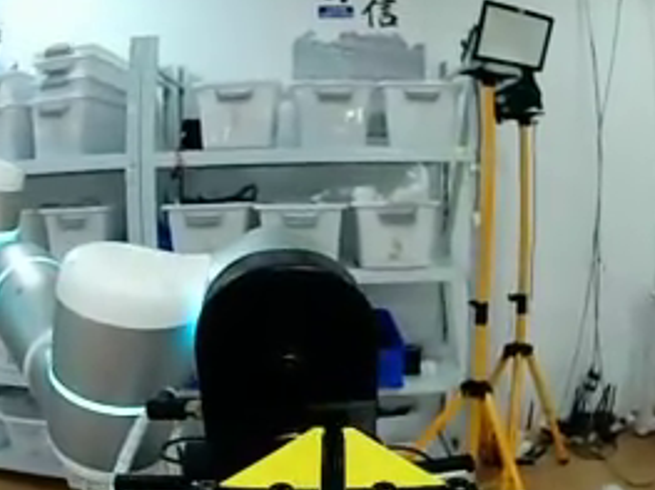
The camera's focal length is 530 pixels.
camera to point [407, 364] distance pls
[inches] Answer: 75.2 in
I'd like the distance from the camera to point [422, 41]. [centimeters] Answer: 226.5 cm
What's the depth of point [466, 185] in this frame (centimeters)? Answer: 211.2 cm
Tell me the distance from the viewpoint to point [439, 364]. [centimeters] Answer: 198.9 cm
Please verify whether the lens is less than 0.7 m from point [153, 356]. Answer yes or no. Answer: yes
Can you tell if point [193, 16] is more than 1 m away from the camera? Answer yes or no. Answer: yes
